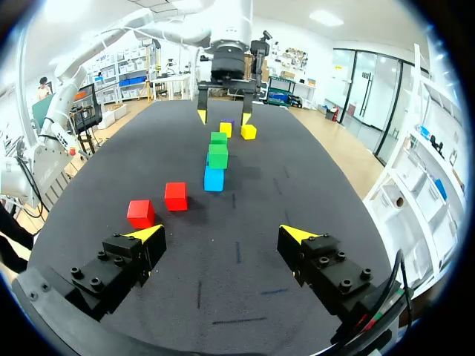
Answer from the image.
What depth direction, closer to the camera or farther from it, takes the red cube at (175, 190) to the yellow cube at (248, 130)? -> farther
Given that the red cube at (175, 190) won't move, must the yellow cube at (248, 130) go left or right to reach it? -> left
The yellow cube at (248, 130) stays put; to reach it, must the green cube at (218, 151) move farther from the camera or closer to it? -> farther
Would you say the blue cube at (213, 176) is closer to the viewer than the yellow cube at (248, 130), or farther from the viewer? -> closer
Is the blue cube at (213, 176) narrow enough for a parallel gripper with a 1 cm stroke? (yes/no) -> No
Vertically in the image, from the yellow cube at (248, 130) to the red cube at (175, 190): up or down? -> down
